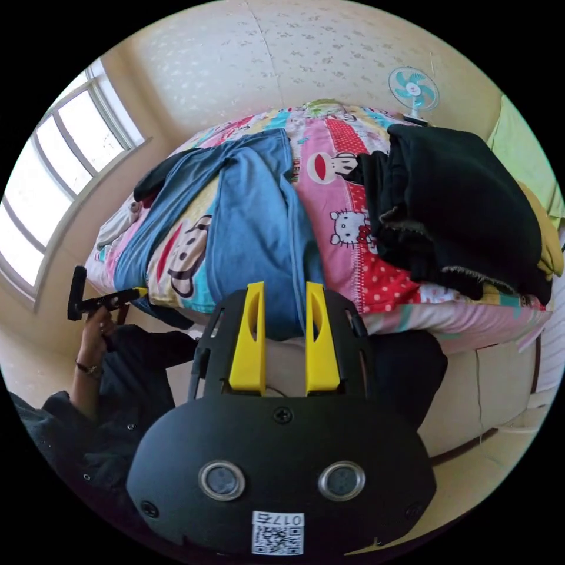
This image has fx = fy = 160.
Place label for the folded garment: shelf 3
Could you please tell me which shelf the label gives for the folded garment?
Shelf 3
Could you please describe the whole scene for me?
This is a fisheye view of a room with patterned wallpaper, where a bed with a colourful cartoon-print cover holds a blue garment and a pile of dark fabric. A black gripper with yellow fingers fills the foreground, and a person in dark clothing is at the left holding a black and yellow handle. There is a bright window on the left and a fan with blue blades in the background.
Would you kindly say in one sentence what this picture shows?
The picture shows a black gripper with yellow fingers in front of a bed with clothes lying on its colourful cover.
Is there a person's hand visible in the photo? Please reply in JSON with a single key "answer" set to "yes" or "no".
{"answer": "yes"}
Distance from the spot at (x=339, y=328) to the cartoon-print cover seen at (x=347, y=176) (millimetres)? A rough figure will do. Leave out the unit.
408
